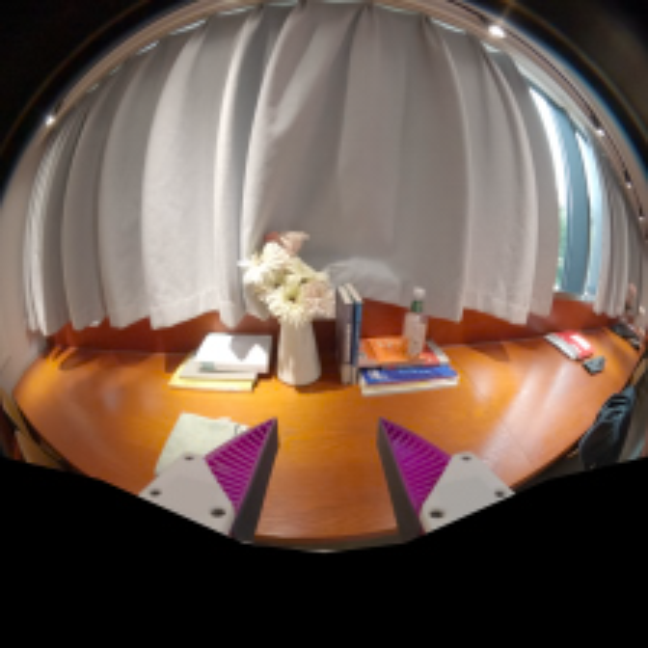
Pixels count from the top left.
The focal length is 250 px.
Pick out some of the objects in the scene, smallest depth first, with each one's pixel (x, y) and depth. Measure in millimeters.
- folded light green cloth: [192, 432], 494 mm
- white flower: [284, 305], 546 mm
- white flower: [273, 256], 562 mm
- upright book: [342, 302], 646 mm
- yellow book: [212, 380], 675 mm
- clear bottle: [415, 328], 678 mm
- white vase: [299, 360], 678 mm
- blue book: [368, 374], 690 mm
- white book: [192, 368], 706 mm
- white book: [221, 351], 723 mm
- orange book: [389, 351], 756 mm

